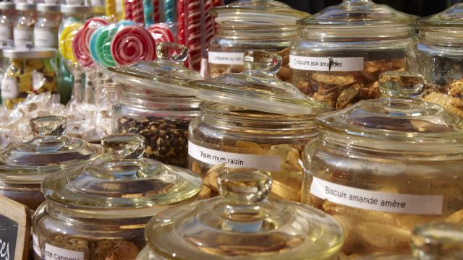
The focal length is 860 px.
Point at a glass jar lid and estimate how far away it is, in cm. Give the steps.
Pixel: (121, 181)
Edges: (42, 185), (200, 177)
Apparent size = sqrt((200 - 42)^2 + (185 - 177)^2) = 158 px
Real size ≈ 14.5 cm
Depth = focal length * real size / apparent size = 860 * 14.5 / 158 = 78.9 cm
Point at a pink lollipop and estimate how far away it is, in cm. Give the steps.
Pixel: (132, 45)
Edges: (111, 48), (155, 42)
Apparent size = sqrt((155 - 111)^2 + (48 - 42)^2) = 44 px
Real size ≈ 7.5 cm
Depth = focal length * real size / apparent size = 860 * 7.5 / 44 = 146.6 cm
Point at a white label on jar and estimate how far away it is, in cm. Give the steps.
Pixel: (375, 198)
Edges: (310, 190), (440, 209)
Apparent size = sqrt((440 - 310)^2 + (209 - 190)^2) = 131 px
Real size ≈ 11.5 cm
Depth = focal length * real size / apparent size = 860 * 11.5 / 131 = 75.5 cm
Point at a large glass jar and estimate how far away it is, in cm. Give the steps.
Pixel: (253, 125)
Edges: (244, 54), (275, 196)
Apparent size = sqrt((275 - 244)^2 + (196 - 54)^2) = 145 px
Real size ≈ 15.0 cm
Depth = focal length * real size / apparent size = 860 * 15.0 / 145 = 89.0 cm
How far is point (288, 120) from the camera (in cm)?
89.7
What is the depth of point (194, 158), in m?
0.944
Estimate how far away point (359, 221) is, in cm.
76.5
